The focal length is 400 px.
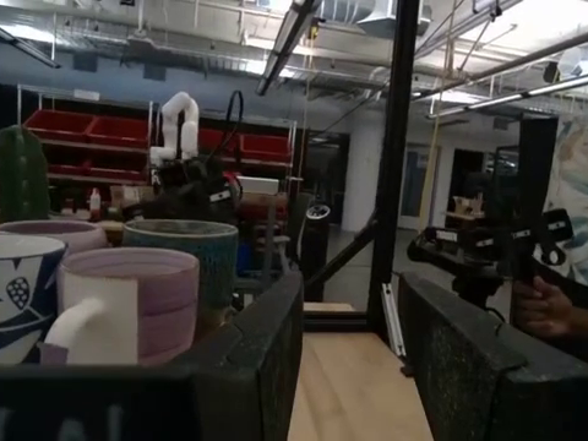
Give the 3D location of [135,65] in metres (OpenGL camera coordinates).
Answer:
(-1.664, 1.634, -4.287)

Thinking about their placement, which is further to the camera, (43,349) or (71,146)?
(71,146)

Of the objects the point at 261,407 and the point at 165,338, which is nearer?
the point at 261,407

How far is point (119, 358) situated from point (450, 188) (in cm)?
490.5

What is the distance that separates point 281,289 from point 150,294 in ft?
0.577

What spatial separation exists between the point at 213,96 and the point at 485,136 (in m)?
3.288

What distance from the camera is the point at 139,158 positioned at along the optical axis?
307.6cm

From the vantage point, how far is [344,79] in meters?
4.541

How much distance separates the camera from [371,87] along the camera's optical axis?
186.97 inches

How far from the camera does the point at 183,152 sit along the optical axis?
2.293 meters

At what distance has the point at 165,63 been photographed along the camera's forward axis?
4.349m

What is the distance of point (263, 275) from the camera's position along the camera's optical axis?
2656mm

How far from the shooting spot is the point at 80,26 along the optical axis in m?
3.942

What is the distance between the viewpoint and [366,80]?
4.616 m

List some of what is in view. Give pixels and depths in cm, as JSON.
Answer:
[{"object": "lavender mug", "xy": [134, 294], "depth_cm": 24.0}]

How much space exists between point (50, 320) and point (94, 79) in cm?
457.5

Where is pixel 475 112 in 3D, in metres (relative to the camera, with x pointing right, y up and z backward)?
(2.222, 1.324, -4.696)

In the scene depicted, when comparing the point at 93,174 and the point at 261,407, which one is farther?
the point at 93,174
